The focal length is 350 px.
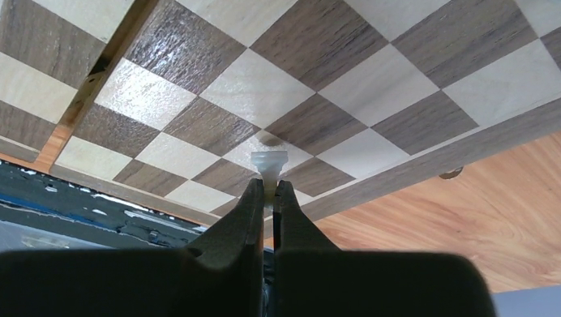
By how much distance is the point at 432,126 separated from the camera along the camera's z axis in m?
0.135

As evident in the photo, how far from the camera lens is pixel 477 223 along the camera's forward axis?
0.894 ft

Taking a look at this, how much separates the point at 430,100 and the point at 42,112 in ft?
0.500

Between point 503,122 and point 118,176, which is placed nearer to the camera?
point 503,122

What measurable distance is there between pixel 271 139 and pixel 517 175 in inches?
6.34

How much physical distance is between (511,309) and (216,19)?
59.0 centimetres

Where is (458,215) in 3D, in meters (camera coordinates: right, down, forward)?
(0.134, 0.043, 0.261)

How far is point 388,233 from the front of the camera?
29.9 centimetres

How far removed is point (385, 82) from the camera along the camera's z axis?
0.381ft

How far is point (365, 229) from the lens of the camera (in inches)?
11.64

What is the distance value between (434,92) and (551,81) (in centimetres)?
3.7

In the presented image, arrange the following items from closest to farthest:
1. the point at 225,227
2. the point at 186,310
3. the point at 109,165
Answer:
the point at 186,310 < the point at 225,227 < the point at 109,165

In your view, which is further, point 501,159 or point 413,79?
point 501,159

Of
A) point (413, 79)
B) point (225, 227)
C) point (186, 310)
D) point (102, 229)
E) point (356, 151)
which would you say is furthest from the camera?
point (102, 229)

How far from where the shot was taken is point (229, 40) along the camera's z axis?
10.5 cm

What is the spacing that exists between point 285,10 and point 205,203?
0.139 m

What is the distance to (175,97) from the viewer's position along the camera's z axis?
0.129 m

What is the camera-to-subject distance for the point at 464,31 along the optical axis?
97mm

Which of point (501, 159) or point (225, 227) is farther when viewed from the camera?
point (501, 159)

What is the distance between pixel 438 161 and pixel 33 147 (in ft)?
0.625

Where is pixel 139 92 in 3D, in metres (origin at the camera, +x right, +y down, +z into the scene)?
(-0.052, -0.024, 0.127)

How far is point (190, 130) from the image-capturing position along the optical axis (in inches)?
5.74

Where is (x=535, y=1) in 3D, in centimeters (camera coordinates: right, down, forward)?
(6.7, -4.1, 8.8)
